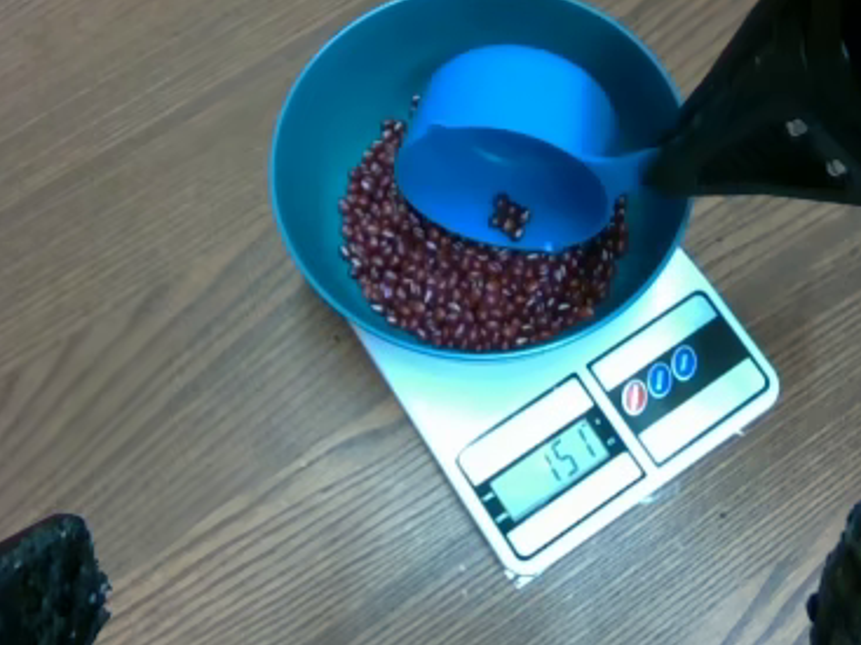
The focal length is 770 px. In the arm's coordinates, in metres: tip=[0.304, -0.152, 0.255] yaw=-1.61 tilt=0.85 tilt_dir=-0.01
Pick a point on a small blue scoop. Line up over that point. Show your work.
Small blue scoop: at (512, 134)
Going straight down, the gripper lands at: (484, 591)
Offset right in the picture ~ 0.010 m
Offset up in the picture ~ 0.145 m
Picture right, in the arm's axes = (cos(yaw), sin(yaw)) = (cos(-1.61), sin(-1.61)) = (-0.039, -0.999)
Picture up, in the arm's axes = (-sin(yaw), cos(yaw)) = (0.999, -0.039)
Move = offset right * picture right + offset up * picture up = 0.010 * (-0.039, -0.999) + 0.145 * (0.999, -0.039) = (0.144, -0.016) m
Goal = tip + move = (0.304, -0.152) + (0.144, -0.016) = (0.448, -0.168) m
Length of the move = sqrt(0.144**2 + (-0.016)**2) = 0.145 m
Already lined up (within 0.02 m)? 0.145 >= 0.02, so no
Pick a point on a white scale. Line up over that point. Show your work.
White scale: at (566, 428)
Going straight down, the gripper lands at: (484, 591)
Offset right in the picture ~ 0.037 m
Offset up in the picture ~ 0.070 m
Picture right, in the arm's axes = (cos(yaw), sin(yaw)) = (cos(-1.61), sin(-1.61)) = (-0.039, -0.999)
Picture up, in the arm's axes = (-sin(yaw), cos(yaw)) = (0.999, -0.039)
Move = offset right * picture right + offset up * picture up = 0.037 * (-0.039, -0.999) + 0.070 * (0.999, -0.039) = (0.068, -0.040) m
Goal = tip + move = (0.304, -0.152) + (0.068, -0.040) = (0.372, -0.192) m
Length of the move = sqrt(0.068**2 + (-0.040)**2) = 0.079 m
Already lined up (within 0.02 m)? 0.079 >= 0.02, so no
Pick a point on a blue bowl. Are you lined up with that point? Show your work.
Blue bowl: at (378, 62)
Going straight down, the gripper lands at: (484, 591)
Offset right in the picture ~ -0.047 m
Offset up in the picture ~ 0.219 m
Picture right, in the arm's axes = (cos(yaw), sin(yaw)) = (cos(-1.61), sin(-1.61)) = (-0.039, -0.999)
Picture up, in the arm's axes = (-sin(yaw), cos(yaw)) = (0.999, -0.039)
Move = offset right * picture right + offset up * picture up = -0.047 * (-0.039, -0.999) + 0.219 * (0.999, -0.039) = (0.221, 0.038) m
Goal = tip + move = (0.304, -0.152) + (0.221, 0.038) = (0.525, -0.114) m
Length of the move = sqrt(0.221**2 + 0.038**2) = 0.224 m
Lined up (within 0.02 m)? 0.224 >= 0.02, so no
